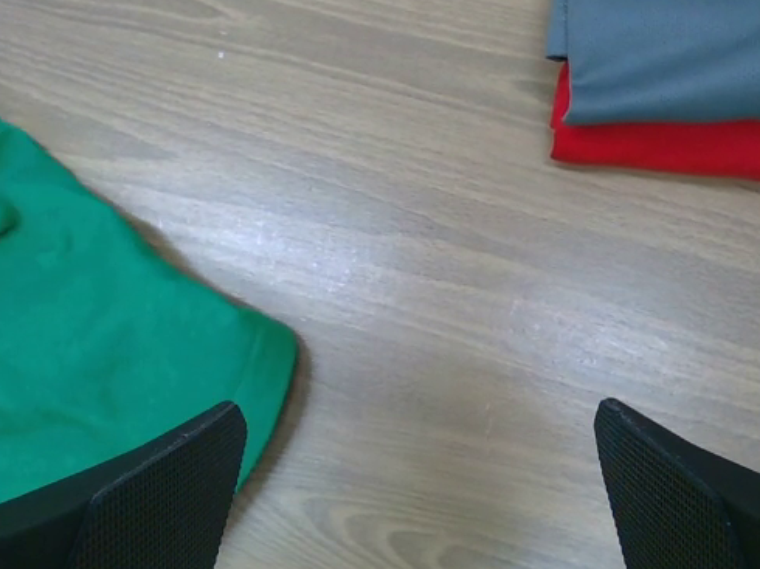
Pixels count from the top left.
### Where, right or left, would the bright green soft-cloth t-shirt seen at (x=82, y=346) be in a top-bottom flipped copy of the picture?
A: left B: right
A

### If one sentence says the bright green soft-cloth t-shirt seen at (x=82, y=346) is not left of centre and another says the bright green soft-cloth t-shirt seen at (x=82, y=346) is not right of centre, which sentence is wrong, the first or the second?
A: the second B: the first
B

